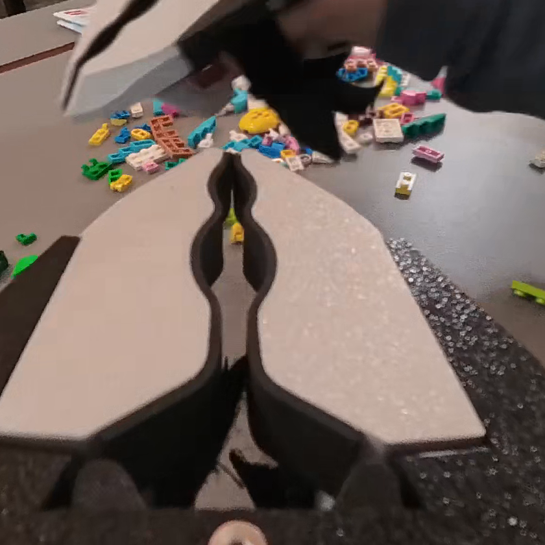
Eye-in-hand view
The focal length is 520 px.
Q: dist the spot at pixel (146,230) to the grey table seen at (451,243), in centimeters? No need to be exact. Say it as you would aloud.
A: Nineteen centimetres.
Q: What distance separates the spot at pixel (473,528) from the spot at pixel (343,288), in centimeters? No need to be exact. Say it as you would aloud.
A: Four centimetres.
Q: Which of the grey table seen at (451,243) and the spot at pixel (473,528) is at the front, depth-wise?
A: The spot at pixel (473,528).
